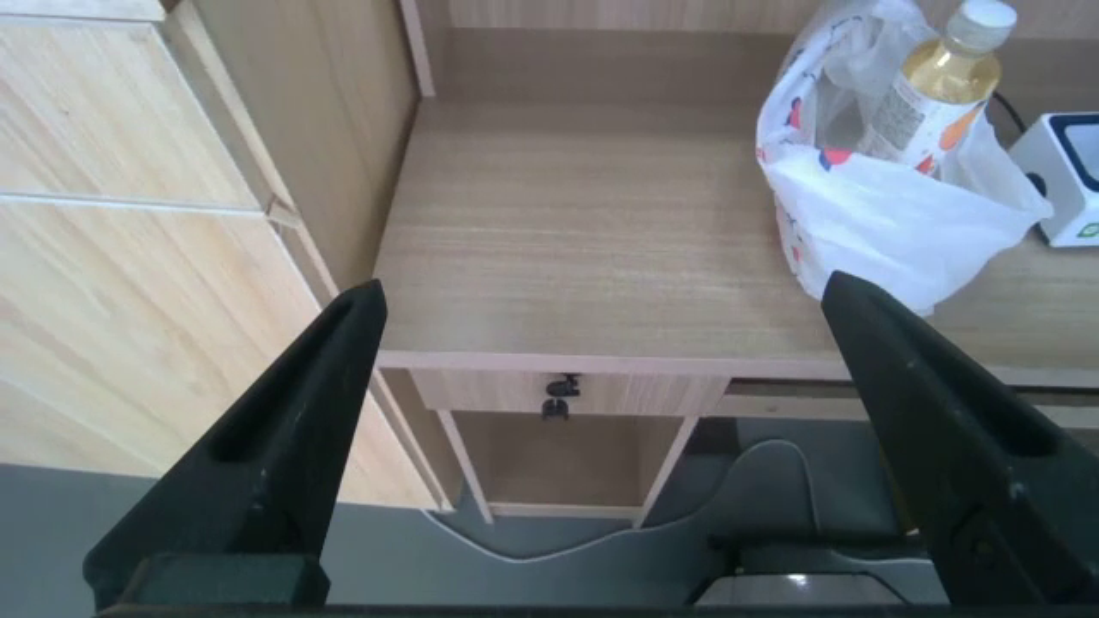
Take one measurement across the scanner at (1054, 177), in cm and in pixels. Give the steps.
Real span ≈ 12.3 cm
Endpoints: (1054, 114), (1054, 248)
Apparent span = 248 − 114 = 134 px
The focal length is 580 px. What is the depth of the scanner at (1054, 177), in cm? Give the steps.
Distance from the camera = focal length × real span ÷ apparent span = 580 × 12.3 ÷ 134 = 53.2 cm
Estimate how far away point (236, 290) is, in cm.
47.4
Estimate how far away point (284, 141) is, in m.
0.388
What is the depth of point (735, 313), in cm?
47.7
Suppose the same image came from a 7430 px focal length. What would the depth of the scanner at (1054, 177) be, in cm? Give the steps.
Distance from the camera = focal length × real span ÷ apparent span = 7430 × 12.3 ÷ 134 = 682.0 cm
